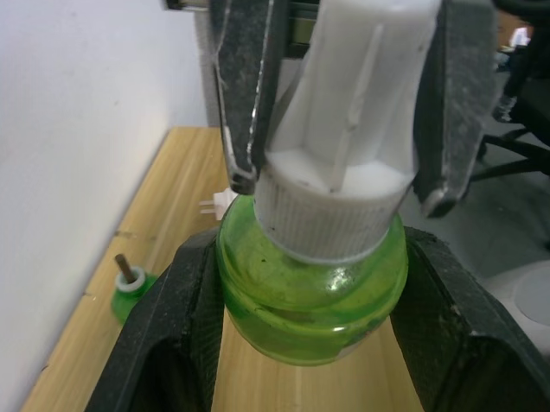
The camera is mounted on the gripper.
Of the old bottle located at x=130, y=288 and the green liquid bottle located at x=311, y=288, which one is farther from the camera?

the old bottle

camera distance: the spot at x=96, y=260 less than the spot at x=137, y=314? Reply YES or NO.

NO

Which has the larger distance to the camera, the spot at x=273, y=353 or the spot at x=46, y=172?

the spot at x=46, y=172

